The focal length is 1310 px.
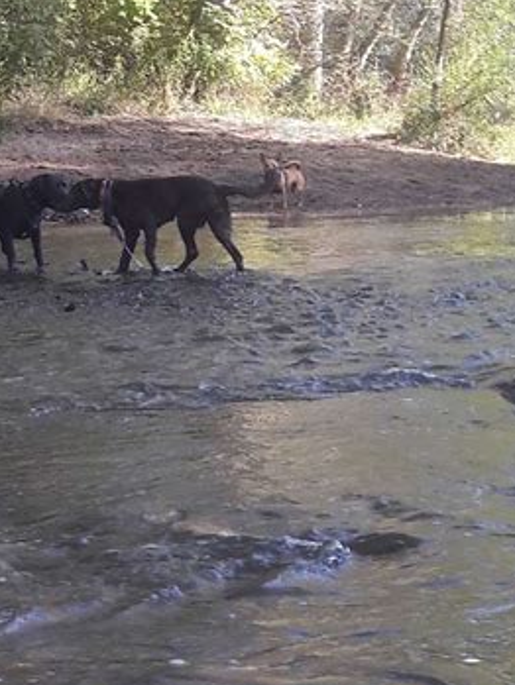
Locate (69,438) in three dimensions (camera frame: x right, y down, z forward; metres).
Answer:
(-0.89, 0.45, 6.25)

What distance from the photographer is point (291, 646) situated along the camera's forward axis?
3.80m

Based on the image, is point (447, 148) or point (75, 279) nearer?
point (75, 279)

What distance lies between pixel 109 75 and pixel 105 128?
9.28 feet

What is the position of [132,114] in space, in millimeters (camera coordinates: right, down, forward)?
(-2004, -3660, 20848)

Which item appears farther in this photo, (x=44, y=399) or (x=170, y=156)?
(x=170, y=156)

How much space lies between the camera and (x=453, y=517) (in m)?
4.95

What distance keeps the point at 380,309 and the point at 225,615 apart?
225 inches

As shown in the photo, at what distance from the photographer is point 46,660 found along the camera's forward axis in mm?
3737

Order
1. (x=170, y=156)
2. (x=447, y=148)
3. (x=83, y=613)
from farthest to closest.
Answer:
(x=447, y=148) → (x=170, y=156) → (x=83, y=613)

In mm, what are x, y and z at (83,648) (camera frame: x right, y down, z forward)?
(-499, 874, 3822)

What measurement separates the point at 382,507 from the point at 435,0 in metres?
24.4

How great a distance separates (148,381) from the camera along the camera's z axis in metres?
7.39

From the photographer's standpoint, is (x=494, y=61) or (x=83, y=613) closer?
(x=83, y=613)

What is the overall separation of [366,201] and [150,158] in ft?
9.91

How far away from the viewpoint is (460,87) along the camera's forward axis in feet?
73.3

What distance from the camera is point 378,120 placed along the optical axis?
24410 millimetres

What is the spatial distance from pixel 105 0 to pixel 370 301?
45.1ft

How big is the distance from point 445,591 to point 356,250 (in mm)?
8985

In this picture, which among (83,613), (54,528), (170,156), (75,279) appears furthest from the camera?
(170,156)

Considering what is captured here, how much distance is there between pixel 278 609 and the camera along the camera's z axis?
13.5 ft

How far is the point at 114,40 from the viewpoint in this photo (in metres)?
22.5

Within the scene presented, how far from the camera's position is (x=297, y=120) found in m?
23.1
